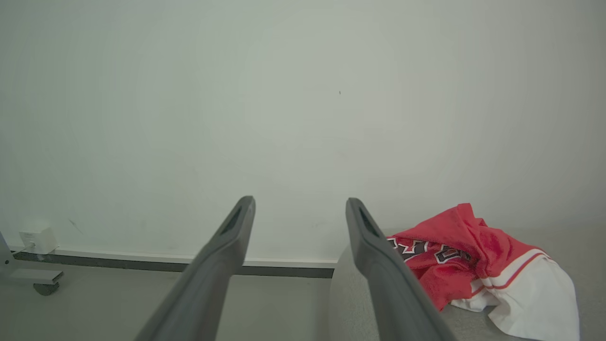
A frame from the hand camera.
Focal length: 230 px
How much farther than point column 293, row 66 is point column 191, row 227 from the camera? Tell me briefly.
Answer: By about 186 millimeters.
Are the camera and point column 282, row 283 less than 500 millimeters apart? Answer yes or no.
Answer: No.
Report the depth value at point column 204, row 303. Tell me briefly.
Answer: Depth: 62 millimeters.
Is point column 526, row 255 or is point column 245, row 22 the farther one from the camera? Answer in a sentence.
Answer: Point column 245, row 22 lies farther out.
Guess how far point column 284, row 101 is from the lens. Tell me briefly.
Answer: Approximately 591 millimeters.
